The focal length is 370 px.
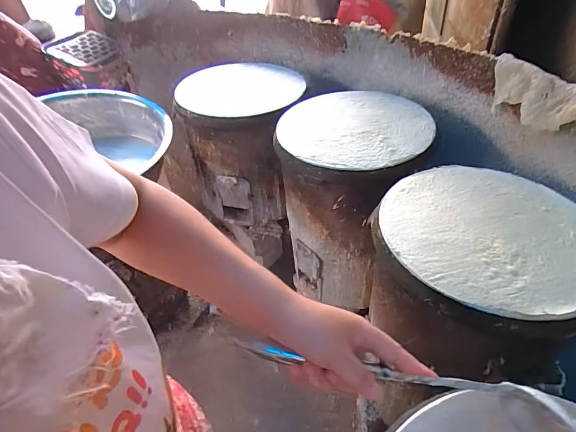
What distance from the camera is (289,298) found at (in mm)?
343

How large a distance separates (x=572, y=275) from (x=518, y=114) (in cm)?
45.1

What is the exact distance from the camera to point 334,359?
321 millimetres

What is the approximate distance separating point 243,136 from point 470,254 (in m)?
0.68

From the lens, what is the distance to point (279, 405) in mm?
1233

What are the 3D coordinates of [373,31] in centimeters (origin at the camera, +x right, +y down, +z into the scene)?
(24.7, -53.1, 105.5)

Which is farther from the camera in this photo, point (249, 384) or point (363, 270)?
point (249, 384)

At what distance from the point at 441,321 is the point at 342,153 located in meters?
0.42

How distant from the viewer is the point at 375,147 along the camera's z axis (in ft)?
2.65

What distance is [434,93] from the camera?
989 millimetres

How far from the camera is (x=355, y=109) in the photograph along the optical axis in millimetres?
951

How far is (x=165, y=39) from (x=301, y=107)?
750 millimetres

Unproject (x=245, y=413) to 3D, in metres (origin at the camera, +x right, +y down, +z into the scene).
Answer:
(-0.134, 0.643, 1.229)

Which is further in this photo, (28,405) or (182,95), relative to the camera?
(182,95)

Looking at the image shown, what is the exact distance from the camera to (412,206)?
663 millimetres

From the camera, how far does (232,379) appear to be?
1.30m

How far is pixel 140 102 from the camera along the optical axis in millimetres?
1340

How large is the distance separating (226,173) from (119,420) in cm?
90.9

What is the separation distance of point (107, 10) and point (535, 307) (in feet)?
8.25

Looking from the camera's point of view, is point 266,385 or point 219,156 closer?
point 219,156

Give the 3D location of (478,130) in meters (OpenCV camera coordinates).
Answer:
(0.504, -0.227, 0.947)

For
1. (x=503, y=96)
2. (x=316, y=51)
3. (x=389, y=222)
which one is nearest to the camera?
(x=389, y=222)

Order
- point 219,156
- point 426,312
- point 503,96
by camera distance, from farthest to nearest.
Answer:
point 219,156
point 503,96
point 426,312
